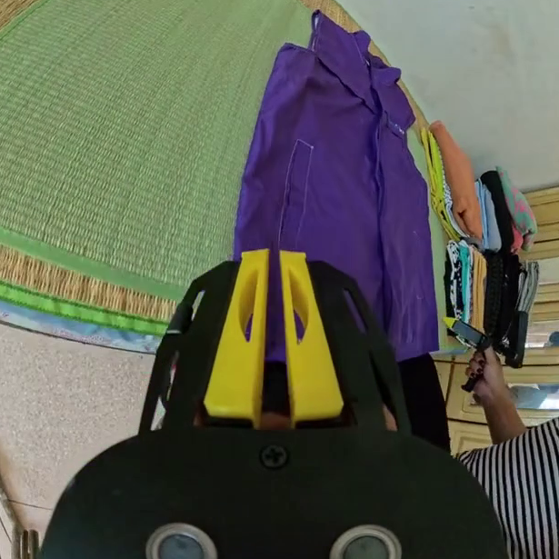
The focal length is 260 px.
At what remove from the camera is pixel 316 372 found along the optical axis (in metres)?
0.073

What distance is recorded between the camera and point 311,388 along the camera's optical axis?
0.069 meters

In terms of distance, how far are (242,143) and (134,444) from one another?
7.23 inches

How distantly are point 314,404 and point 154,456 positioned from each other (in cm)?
4.3

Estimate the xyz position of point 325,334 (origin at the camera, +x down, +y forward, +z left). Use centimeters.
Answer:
(1.8, 8.4, -1.5)

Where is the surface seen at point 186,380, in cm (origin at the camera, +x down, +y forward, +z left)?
(3.0, 6.9, 2.7)

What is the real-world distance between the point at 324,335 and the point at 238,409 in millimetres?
36

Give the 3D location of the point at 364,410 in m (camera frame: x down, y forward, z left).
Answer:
(0.036, 0.063, -0.023)

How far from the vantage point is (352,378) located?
0.231 ft

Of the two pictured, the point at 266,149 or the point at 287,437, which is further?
the point at 266,149

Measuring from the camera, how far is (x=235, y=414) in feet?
0.209

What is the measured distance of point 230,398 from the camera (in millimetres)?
66

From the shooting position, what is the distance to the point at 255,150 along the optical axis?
16.8cm

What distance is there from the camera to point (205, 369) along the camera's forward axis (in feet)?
0.238

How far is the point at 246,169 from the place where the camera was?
0.167 metres

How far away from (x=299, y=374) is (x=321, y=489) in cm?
3.4

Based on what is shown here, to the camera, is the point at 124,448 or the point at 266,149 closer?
the point at 124,448

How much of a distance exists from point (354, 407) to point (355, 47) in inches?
17.37

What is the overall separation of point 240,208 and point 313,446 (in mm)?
145

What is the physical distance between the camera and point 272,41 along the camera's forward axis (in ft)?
0.631
